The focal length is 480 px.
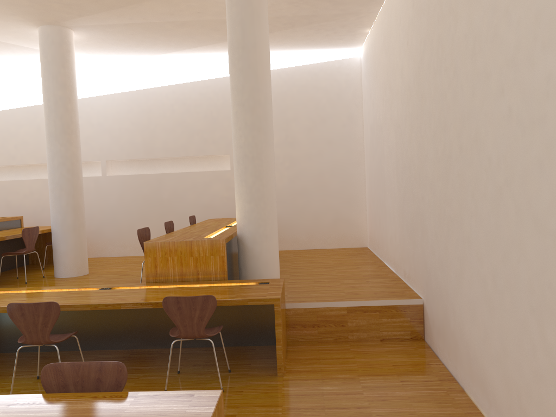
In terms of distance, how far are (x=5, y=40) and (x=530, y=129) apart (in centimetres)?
716

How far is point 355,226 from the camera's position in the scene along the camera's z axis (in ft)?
26.2

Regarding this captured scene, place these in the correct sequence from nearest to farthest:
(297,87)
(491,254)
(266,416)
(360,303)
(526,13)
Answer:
(526,13) → (491,254) → (266,416) → (360,303) → (297,87)

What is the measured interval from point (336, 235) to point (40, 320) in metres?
5.30

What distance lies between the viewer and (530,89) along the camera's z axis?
2.17m

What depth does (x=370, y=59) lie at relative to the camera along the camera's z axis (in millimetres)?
6905

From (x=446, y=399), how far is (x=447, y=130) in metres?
1.83

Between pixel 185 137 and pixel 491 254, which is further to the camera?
pixel 185 137

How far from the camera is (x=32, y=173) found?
844 centimetres

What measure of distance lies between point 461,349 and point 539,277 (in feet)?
4.37

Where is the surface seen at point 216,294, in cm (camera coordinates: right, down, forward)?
(-49, 68, 382)

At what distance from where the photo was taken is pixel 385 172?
605cm

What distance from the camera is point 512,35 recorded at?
2.32m

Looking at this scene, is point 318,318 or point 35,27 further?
point 35,27

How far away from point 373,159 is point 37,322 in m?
4.97

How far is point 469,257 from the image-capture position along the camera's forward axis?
10.1 feet

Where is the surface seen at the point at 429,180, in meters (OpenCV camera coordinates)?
(1.24, -0.23, 3.95)

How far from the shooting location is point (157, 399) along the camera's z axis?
76.2 inches

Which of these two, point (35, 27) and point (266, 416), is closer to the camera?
point (266, 416)

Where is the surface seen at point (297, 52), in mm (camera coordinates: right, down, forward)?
(315, -2539, 7860)

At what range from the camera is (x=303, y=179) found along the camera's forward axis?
7.99 meters

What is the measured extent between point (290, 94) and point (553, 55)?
6169 mm

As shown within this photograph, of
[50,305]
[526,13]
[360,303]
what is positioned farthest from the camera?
[360,303]
